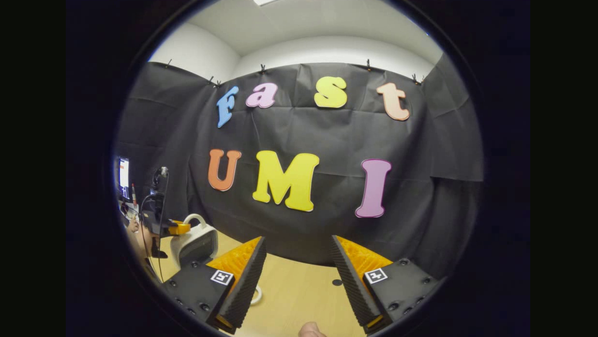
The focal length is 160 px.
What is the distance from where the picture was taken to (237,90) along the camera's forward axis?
1066 millimetres

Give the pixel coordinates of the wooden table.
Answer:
(298, 293)

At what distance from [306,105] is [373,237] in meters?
0.881

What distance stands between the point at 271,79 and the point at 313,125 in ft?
1.814

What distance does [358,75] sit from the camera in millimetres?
774

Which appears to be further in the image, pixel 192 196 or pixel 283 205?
pixel 192 196

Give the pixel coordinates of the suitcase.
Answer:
(197,242)

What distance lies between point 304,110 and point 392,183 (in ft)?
2.091

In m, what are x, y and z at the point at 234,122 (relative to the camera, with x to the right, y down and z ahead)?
(-0.448, -0.381, 1.024)

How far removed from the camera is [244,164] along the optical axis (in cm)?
92.9

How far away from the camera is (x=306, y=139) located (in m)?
0.816

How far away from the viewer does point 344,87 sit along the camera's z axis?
0.788 meters

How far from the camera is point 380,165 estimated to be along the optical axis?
2.273ft

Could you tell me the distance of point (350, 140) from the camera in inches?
29.72

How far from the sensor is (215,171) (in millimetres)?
1018

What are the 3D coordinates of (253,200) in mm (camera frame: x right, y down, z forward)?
(-260, 203, 873)

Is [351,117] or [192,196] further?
[192,196]

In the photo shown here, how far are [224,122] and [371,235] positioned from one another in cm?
126.8
